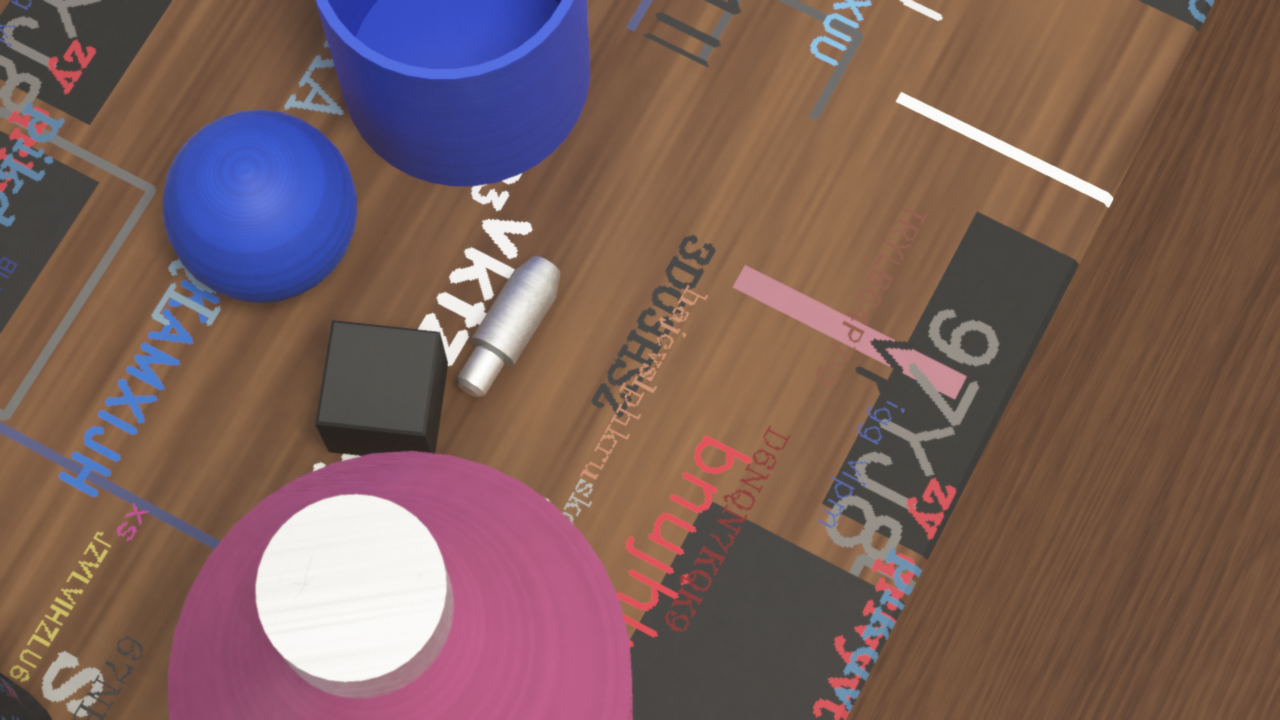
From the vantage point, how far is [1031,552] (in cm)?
150.9

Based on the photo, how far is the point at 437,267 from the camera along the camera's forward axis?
718 mm

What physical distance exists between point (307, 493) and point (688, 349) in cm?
28.2

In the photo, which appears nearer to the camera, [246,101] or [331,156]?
[331,156]

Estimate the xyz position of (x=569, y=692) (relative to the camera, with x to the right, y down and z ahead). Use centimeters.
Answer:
(-1.3, 6.0, 42.5)

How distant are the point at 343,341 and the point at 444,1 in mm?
127

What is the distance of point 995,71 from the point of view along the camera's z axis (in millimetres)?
738

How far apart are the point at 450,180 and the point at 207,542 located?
0.132 metres

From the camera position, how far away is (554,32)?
0.657 meters

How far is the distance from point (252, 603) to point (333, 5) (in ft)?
1.055

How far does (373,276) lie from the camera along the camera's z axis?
71.7 centimetres

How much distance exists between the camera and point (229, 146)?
2.200 feet

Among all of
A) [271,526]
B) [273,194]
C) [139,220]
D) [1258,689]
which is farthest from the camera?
[1258,689]

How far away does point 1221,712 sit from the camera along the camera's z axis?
147.8 cm

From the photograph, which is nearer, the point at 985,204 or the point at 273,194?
the point at 273,194

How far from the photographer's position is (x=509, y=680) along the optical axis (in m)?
0.408

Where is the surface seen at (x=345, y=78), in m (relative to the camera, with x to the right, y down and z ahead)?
(-0.086, -0.082, 0.689)
